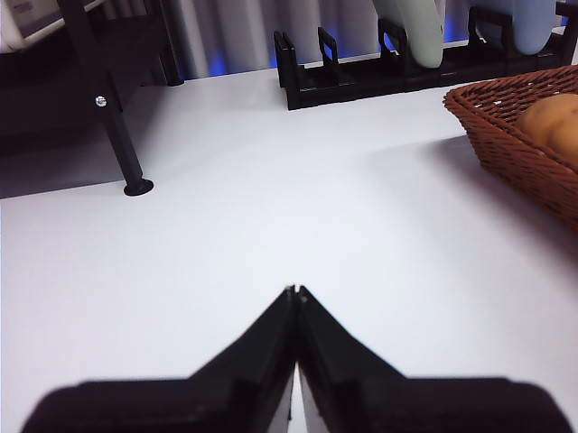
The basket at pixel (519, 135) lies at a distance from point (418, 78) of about 31.2 centimeters.
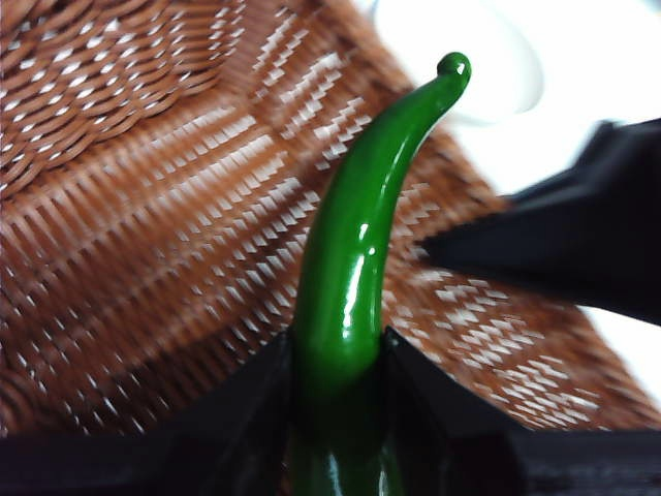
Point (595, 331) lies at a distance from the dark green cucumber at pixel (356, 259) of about 14.3 centimeters.
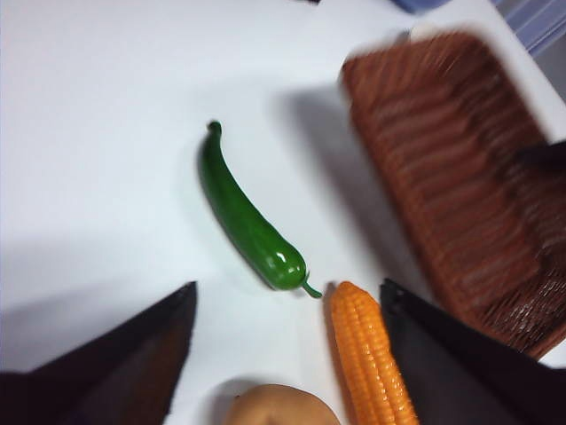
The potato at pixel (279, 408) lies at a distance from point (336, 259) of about 17.1 centimeters.
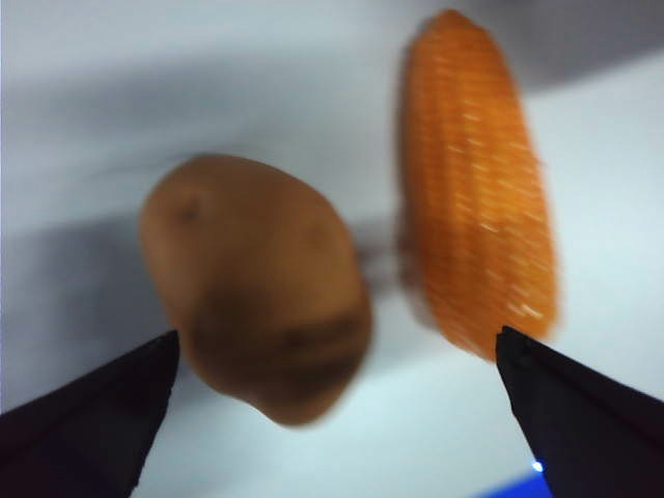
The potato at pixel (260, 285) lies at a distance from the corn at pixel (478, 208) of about 8.8 centimeters.
